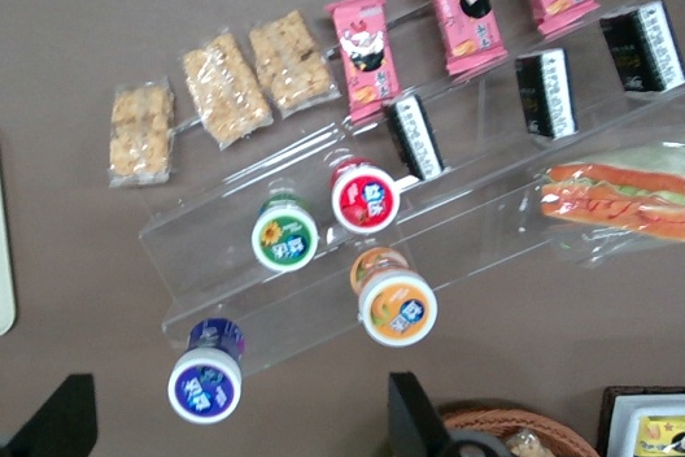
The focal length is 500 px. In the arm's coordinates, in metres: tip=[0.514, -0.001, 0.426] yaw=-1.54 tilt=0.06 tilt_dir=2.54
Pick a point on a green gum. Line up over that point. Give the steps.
Green gum: pixel (286, 236)
Spot straight below the gripper: (278, 214)
Gap right in the picture ≈ 0.006 m
Gap up in the picture ≈ -0.019 m
Picture right, in the arm's axes = (cos(yaw), sin(yaw)) = (cos(-1.54), sin(-1.54)) = (0.031, -1.000)
Picture up, in the arm's axes = (-sin(yaw), cos(yaw)) = (1.000, 0.031)
Move = gap right · picture right + gap up · picture up = 0.006 · (0.031, -1.000) + (-0.019) · (1.000, 0.031) = (-0.019, -0.007) m
Goal = tip + move = (0.514, -0.001) + (-0.019, -0.007) = (0.495, -0.008) m
Length of the move = √((-0.019)² + (-0.007)²) = 0.02025 m
Already lined up (within 0.02 m)? 0.02025 ≥ 0.02, so no
